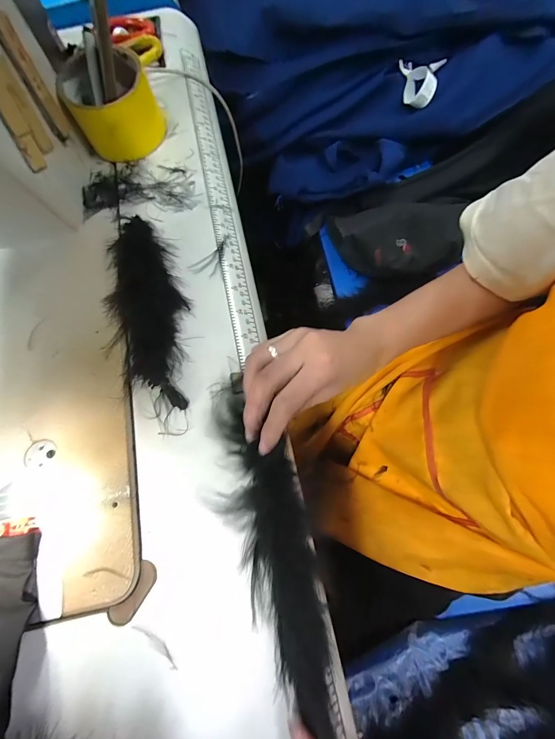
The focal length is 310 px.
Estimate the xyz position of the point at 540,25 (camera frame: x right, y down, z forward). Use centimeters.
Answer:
(51.1, -66.9, 59.8)

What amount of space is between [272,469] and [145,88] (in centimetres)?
38.6

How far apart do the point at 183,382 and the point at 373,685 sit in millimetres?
523

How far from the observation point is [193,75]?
15.29 inches

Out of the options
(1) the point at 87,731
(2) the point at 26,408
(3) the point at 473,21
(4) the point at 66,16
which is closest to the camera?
(1) the point at 87,731

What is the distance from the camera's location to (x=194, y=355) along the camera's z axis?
264mm

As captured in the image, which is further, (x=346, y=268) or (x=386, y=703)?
(x=346, y=268)

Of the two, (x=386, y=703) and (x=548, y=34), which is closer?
(x=386, y=703)

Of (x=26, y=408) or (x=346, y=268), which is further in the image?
(x=346, y=268)

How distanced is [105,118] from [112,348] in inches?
8.87

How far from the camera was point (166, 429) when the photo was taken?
24.6cm

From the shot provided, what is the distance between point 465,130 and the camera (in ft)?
2.10

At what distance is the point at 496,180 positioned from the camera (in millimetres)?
597

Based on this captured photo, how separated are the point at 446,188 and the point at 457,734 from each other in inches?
35.57

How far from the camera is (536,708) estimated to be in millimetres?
421

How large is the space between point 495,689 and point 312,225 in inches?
32.04

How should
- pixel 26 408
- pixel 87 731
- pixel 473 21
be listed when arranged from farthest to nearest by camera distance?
1. pixel 473 21
2. pixel 26 408
3. pixel 87 731

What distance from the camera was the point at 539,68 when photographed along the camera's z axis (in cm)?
59.7

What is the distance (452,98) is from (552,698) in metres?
1.01

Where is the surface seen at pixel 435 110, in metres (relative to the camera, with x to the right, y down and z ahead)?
(0.319, -0.521, 0.618)

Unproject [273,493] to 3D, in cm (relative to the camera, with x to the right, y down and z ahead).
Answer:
(-0.3, 9.1, 22.6)

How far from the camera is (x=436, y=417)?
311mm

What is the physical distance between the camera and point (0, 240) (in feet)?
1.01
